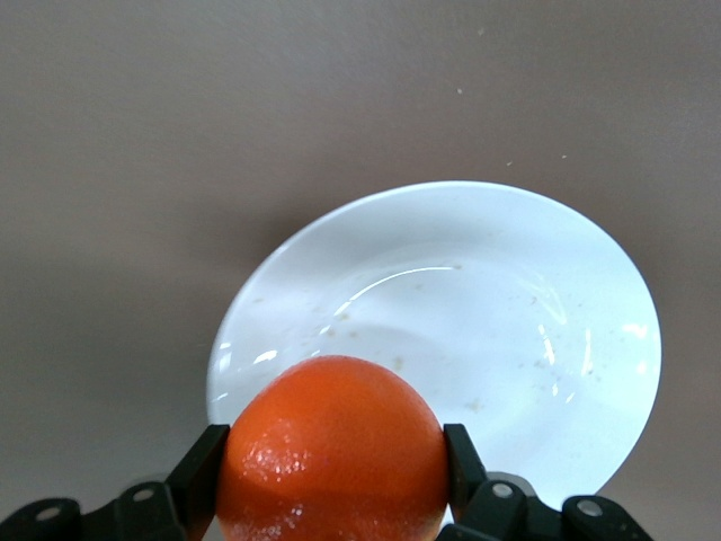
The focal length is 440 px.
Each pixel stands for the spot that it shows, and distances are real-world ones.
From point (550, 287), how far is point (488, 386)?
0.07 m

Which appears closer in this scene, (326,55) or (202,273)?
(326,55)

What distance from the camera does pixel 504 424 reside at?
25.1cm

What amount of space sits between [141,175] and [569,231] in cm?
19.8

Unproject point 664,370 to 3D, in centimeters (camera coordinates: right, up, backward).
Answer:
(18.0, -5.7, -26.0)

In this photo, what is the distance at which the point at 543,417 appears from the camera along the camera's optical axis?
245 mm

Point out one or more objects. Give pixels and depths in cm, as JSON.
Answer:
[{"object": "white plate", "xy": [483, 303], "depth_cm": 22.6}, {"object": "orange", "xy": [331, 434], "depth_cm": 12.2}]

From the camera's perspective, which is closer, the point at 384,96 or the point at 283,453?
the point at 283,453

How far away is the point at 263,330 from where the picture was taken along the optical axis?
21.7 centimetres

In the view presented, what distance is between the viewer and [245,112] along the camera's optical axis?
19.6cm

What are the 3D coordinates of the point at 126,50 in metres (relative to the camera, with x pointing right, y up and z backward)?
(-0.101, 0.096, -0.184)

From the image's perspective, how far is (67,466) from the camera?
25.8 centimetres

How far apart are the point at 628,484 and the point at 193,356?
0.958 ft

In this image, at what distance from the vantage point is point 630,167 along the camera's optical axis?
0.22 meters

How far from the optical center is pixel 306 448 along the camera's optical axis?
0.394 feet

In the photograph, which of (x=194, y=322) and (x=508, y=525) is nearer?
(x=508, y=525)

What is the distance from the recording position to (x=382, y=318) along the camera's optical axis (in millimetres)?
228

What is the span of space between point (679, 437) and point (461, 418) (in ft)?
0.50
